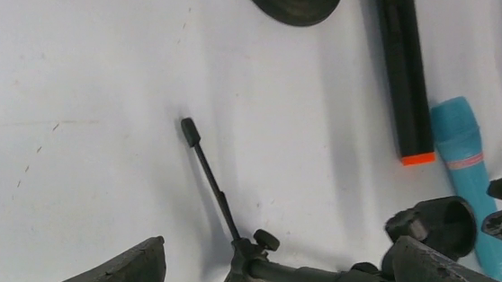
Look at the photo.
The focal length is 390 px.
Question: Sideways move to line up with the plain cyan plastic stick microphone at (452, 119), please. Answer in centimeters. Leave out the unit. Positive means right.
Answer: +18

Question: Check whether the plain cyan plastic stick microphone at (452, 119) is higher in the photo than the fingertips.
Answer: yes

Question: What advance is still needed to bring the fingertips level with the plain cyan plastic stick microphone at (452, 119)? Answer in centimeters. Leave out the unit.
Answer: 23

